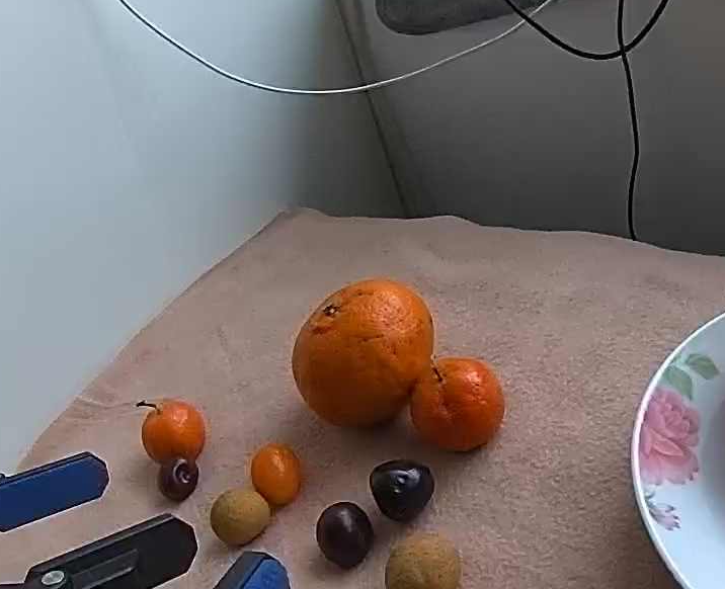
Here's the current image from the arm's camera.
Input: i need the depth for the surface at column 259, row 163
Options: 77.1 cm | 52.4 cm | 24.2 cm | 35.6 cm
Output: 52.4 cm
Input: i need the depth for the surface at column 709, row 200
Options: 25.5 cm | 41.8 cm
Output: 41.8 cm
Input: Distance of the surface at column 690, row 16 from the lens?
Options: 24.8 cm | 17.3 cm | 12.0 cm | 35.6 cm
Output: 35.6 cm
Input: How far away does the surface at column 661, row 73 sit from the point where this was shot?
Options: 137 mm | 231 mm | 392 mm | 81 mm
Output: 392 mm
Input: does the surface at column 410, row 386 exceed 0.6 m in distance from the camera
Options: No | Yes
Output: No
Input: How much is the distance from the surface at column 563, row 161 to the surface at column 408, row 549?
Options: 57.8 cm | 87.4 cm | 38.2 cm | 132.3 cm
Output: 38.2 cm
